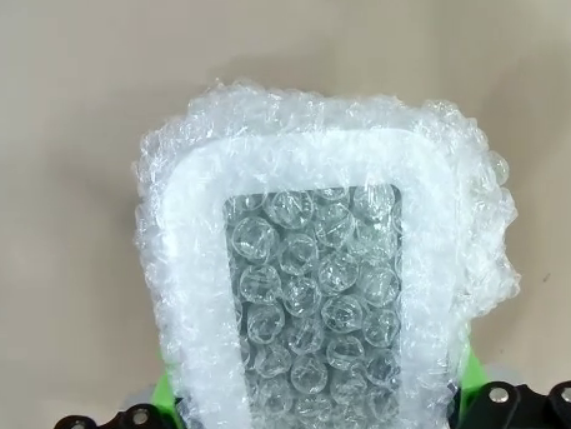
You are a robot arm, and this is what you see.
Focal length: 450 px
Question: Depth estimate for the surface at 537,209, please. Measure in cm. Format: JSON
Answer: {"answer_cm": 15.3}

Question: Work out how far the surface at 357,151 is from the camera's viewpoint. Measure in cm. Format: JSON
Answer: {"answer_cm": 9.3}

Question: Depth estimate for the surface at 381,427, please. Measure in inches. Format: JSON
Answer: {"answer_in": 4.4}

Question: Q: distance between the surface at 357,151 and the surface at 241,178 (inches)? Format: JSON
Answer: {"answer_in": 1.0}

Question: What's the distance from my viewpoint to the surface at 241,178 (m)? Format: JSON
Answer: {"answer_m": 0.095}

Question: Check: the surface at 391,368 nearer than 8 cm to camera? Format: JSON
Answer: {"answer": false}

